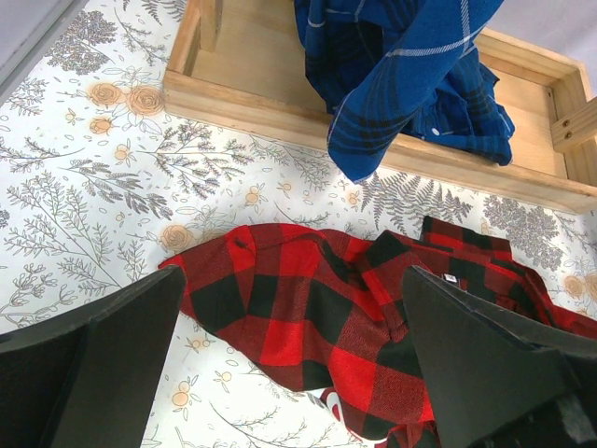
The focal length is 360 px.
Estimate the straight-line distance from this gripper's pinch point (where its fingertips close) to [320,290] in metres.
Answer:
0.130

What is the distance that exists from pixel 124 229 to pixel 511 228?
46.3 cm

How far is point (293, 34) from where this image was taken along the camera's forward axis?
1.553ft

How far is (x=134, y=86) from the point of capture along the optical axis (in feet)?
1.291

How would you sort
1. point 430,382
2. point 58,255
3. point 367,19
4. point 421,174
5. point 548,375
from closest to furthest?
point 548,375 → point 430,382 → point 367,19 → point 58,255 → point 421,174

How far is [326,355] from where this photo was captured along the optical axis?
0.892ft

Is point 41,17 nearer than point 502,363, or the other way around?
point 502,363

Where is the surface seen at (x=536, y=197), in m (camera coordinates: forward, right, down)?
(0.479, 0.315, -0.042)

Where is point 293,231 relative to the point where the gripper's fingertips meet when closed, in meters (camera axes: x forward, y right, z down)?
(0.169, -0.003, -0.017)

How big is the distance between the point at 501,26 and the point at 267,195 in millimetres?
500

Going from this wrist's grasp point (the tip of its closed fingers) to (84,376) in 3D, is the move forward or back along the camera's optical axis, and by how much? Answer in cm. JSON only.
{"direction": "back", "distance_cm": 6.7}

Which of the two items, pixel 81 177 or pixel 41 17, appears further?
pixel 41 17

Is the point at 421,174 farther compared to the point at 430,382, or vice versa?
the point at 421,174

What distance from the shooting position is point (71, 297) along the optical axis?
1.028ft

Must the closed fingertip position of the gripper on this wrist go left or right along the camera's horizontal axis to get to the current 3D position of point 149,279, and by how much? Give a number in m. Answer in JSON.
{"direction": "left", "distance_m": 0.048}

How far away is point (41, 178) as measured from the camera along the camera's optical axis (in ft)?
1.108

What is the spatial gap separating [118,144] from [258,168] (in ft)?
0.476

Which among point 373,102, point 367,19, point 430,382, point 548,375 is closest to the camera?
point 548,375

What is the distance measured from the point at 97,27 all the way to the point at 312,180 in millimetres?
298

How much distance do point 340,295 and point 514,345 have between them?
202 mm

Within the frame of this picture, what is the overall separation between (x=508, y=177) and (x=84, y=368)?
0.480 m

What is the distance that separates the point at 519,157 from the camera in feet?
1.680

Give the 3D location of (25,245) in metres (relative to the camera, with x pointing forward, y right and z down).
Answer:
(0.316, -0.243, 0.015)

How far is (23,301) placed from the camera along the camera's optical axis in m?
0.303

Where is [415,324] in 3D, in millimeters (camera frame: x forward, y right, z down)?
(136, 43, 36)

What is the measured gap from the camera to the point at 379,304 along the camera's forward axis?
0.930 ft

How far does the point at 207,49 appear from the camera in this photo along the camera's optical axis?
426 mm
